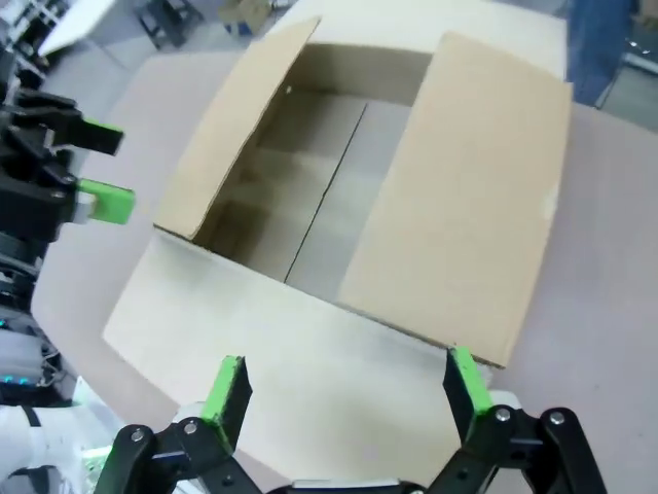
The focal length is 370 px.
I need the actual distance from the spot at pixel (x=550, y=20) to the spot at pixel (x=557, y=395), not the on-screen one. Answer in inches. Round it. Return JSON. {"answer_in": 14}
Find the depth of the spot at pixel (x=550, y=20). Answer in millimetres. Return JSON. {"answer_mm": 269}
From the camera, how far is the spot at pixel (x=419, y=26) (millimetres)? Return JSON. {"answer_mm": 327}
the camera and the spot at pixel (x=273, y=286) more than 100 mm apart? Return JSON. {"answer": true}
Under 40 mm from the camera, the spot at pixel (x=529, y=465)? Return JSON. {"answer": false}
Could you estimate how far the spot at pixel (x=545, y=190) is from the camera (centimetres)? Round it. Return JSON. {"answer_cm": 22}
